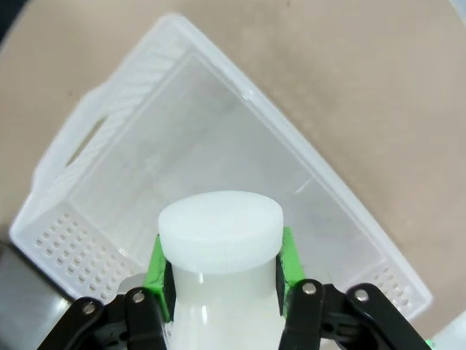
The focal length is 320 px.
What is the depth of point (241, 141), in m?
0.256
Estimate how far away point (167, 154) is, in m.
0.264
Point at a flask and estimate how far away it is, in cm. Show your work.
Position in the image: (220, 229)
Edges: (173, 280), (275, 278)
Size in pixels = √((275 - 173)² + (280 - 278)²) = 102 px
Physical size ≈ 4.2 cm
Distance from the camera = focal length × physical size / size in pixels = 320 × 4.2 / 102 = 13.2 cm
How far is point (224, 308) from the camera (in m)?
0.121
